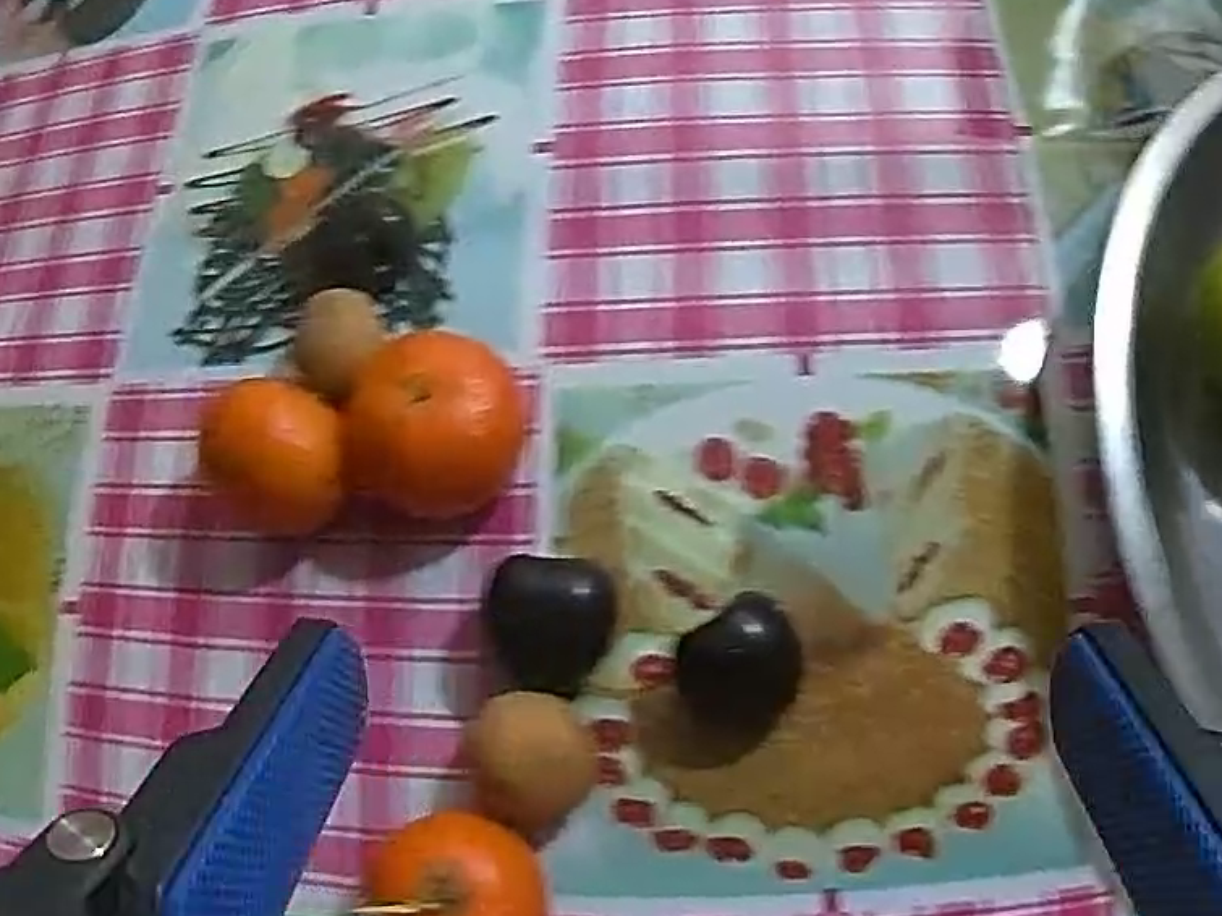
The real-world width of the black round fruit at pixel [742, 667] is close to 26 mm.
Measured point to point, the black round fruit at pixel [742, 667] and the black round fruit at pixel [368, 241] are 131 mm apart.
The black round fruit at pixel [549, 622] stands 21 mm high.
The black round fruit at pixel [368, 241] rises 18 mm from the tabletop.
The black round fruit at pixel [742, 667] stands 20 mm high.
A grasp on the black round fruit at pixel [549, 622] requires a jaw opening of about 26 mm.
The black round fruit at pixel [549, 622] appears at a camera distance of 189 mm.
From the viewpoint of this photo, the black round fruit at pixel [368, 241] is 228 mm away.
